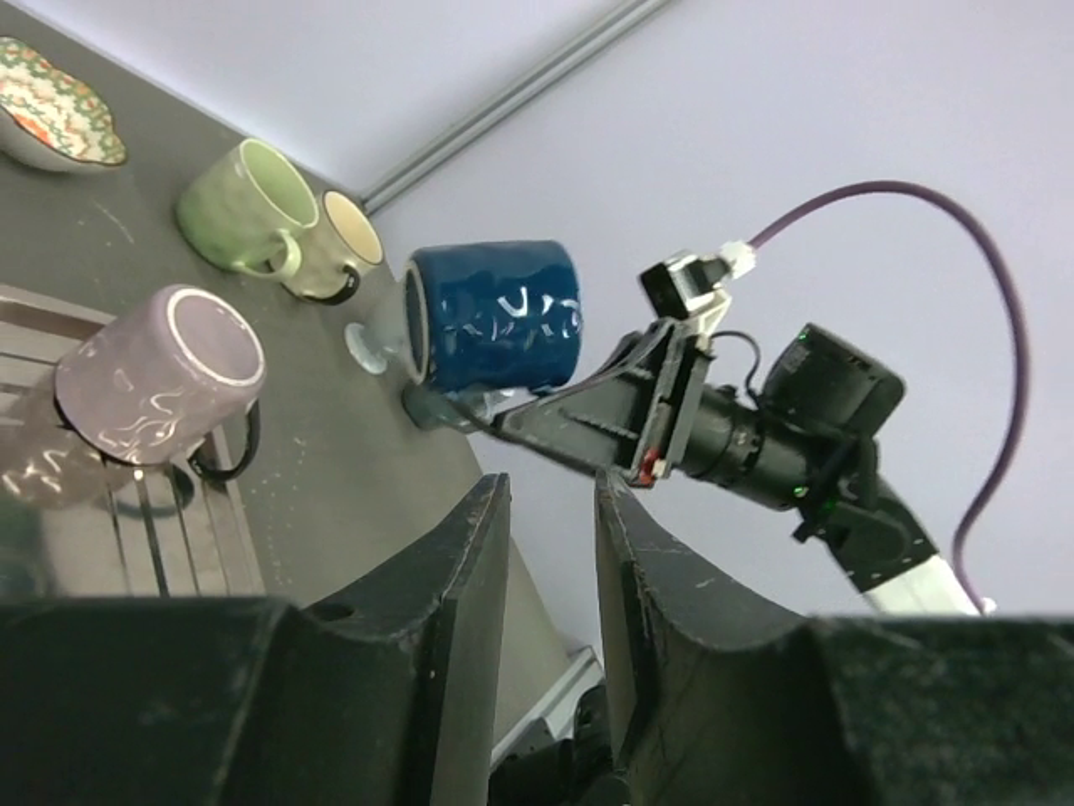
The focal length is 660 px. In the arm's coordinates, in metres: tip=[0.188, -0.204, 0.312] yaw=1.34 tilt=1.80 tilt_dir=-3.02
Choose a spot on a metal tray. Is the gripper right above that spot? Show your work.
Metal tray: pixel (125, 544)
Spot straight below the gripper: left of the picture
Offset right in the picture ≈ -0.012 m (measured parallel to the ground, though from here the point appears right of the landing spot)
Offset up in the picture ≈ 0.175 m
Picture right, in the arm's axes = (cos(yaw), sin(yaw)) = (cos(1.34), sin(1.34)) = (0.229, 0.973)
Picture up, in the arm's axes = (-sin(yaw), cos(yaw)) = (-0.973, 0.229)
Move = offset right × picture right + offset up × picture up = -0.012 × (0.229, 0.973) + 0.175 × (-0.973, 0.229) = (-0.173, 0.028) m
Goal = tip + move = (0.188, -0.204) + (-0.173, 0.028) = (0.015, -0.176) m
Length of the move = √((-0.173)² + 0.028²) = 0.175 m
Lined up (within 0.02 m)? 0.175 ≥ 0.02, so no
